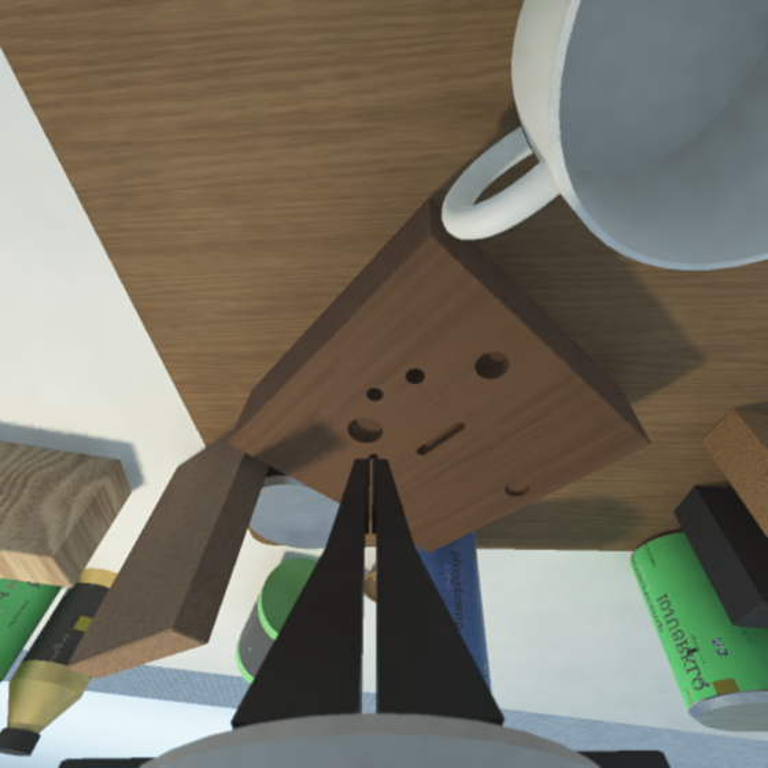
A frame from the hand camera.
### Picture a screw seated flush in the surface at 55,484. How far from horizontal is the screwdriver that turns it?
0 degrees

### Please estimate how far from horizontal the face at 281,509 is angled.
0 degrees

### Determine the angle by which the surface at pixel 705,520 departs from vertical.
1 degree

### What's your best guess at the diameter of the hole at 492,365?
0.015 m

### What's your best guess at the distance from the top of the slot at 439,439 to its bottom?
0.005 m

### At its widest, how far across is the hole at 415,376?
0.009 m

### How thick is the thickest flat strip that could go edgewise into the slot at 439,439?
0.006 m

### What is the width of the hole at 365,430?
0.019 m

